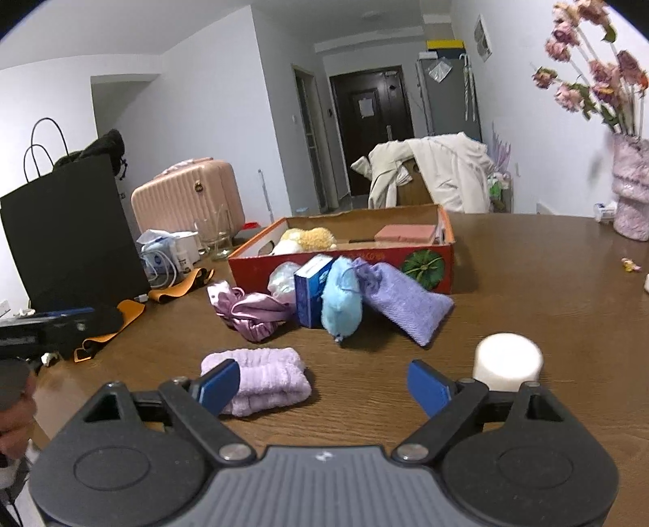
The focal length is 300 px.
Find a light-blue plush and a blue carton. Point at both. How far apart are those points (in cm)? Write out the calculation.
Light-blue plush: pixel (343, 302), depth ≈ 29.0 cm
Blue carton: pixel (310, 293), depth ≈ 34.5 cm
Offset across the image ≈ 3.6 cm
Depth offset = 34.5 - 29.0 = 5.5 cm
Distance = sqrt(offset across the image^2 + depth offset^2) = sqrt(3.6^2 + 5.5^2) = 6.6 cm
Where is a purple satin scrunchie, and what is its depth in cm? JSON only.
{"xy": [247, 310], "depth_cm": 36.0}
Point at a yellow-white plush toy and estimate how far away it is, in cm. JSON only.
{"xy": [308, 238], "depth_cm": 53.8}
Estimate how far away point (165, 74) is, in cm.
249.3
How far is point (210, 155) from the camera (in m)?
2.900
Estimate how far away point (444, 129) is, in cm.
253.6
